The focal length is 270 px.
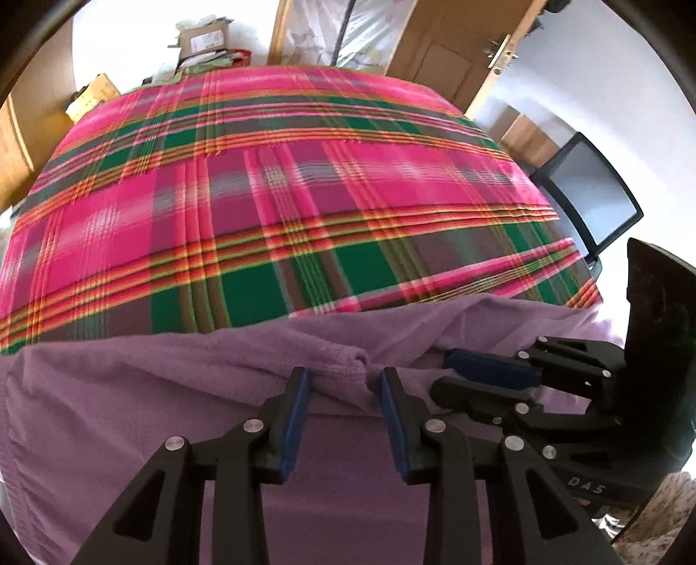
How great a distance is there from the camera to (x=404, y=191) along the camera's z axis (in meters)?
0.22

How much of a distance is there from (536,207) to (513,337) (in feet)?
0.91

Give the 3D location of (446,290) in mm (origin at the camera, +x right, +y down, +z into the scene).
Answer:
(75, -10, 188)

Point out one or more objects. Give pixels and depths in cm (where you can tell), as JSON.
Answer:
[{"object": "door", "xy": [457, 52]}, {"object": "purple towel-like cloth", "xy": [130, 391], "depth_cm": 9.9}, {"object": "black-framed screen", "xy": [596, 195]}]

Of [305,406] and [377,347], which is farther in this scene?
[377,347]

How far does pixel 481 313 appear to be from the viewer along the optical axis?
17.3 cm

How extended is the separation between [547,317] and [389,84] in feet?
1.66

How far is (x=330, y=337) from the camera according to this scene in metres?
0.14

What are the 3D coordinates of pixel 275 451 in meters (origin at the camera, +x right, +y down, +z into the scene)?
(-0.021, 0.043, 0.067)

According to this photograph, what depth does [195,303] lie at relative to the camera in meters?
0.14

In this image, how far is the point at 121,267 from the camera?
0.427 feet

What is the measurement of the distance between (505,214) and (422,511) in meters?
0.31

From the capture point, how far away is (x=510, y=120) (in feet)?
2.87

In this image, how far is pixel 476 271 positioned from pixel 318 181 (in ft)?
0.50

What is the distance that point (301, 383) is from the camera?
0.332 ft

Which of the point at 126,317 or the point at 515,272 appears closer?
the point at 126,317

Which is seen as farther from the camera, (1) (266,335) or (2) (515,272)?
(2) (515,272)

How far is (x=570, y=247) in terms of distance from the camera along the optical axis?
298mm
